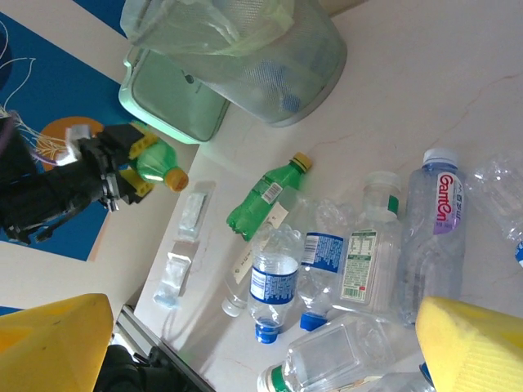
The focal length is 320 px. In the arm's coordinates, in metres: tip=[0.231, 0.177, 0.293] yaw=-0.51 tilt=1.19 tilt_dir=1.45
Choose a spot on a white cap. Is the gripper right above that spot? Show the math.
White cap: pixel (435, 155)
Where the gripper would land: (495, 369)
Offset right in the image ≈ 0.019 m, after correcting for the viewing angle (in raw pixels, the point is left of the landing spot)
Offset up in the image ≈ 0.193 m
Image right, in the arm's axes = (cos(yaw), sin(yaw)) = (cos(-0.51), sin(-0.51)) = (0.873, -0.488)
Image up, in the arm's axes = (-sin(yaw), cos(yaw)) = (0.488, 0.873)
Move = offset right × image right + offset up × image up = 0.019 × (0.873, -0.488) + 0.193 × (0.488, 0.873) = (0.111, 0.159) m
Goal = tip + move = (0.231, 0.177) + (0.111, 0.159) = (0.342, 0.336) m
Length of the move = √(0.111² + 0.159²) = 0.194 m
Lined up (within 0.02 m)? 0.194 ≥ 0.02, so no
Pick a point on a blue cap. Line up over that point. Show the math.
Blue cap: pixel (311, 322)
Where the gripper would land: (495, 369)
Offset right in the image ≈ -0.158 m
Offset up in the image ≈ 0.053 m
Image right, in the arm's axes = (cos(yaw), sin(yaw)) = (cos(-0.51), sin(-0.51)) = (0.873, -0.488)
Image up, in the arm's axes = (-sin(yaw), cos(yaw)) = (0.488, 0.873)
Move = offset right × image right + offset up × image up = -0.158 × (0.873, -0.488) + 0.053 × (0.488, 0.873) = (-0.112, 0.123) m
Goal = tip + move = (0.231, 0.177) + (-0.112, 0.123) = (0.119, 0.300) m
Length of the move = √((-0.112)² + 0.123²) = 0.166 m
Already lined up (within 0.02 m)? 0.166 ≥ 0.02, so no
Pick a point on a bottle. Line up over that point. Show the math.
Bottle: pixel (433, 237)
Where the gripper would land: (495, 369)
Offset right in the image ≈ -0.004 m
Offset up in the image ≈ 0.105 m
Image right, in the arm's axes = (cos(yaw), sin(yaw)) = (cos(-0.51), sin(-0.51)) = (0.873, -0.488)
Image up, in the arm's axes = (-sin(yaw), cos(yaw)) = (0.488, 0.873)
Move = offset right × image right + offset up × image up = -0.004 × (0.873, -0.488) + 0.105 × (0.488, 0.873) = (0.048, 0.094) m
Goal = tip + move = (0.231, 0.177) + (0.048, 0.094) = (0.279, 0.271) m
Length of the move = √(0.048² + 0.094²) = 0.106 m
Already lined up (within 0.02 m)? 0.106 ≥ 0.02, so no
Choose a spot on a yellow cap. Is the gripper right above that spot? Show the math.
Yellow cap: pixel (176, 179)
Where the gripper would land: (495, 369)
Offset right in the image ≈ -0.258 m
Offset up in the image ≈ 0.225 m
Image right, in the arm's axes = (cos(yaw), sin(yaw)) = (cos(-0.51), sin(-0.51)) = (0.873, -0.488)
Image up, in the arm's axes = (-sin(yaw), cos(yaw)) = (0.488, 0.873)
Move = offset right × image right + offset up × image up = -0.258 × (0.873, -0.488) + 0.225 × (0.488, 0.873) = (-0.115, 0.322) m
Goal = tip + move = (0.231, 0.177) + (-0.115, 0.322) = (0.116, 0.499) m
Length of the move = √((-0.115)² + 0.322²) = 0.342 m
Lined up (within 0.02 m)? 0.342 ≥ 0.02, so no
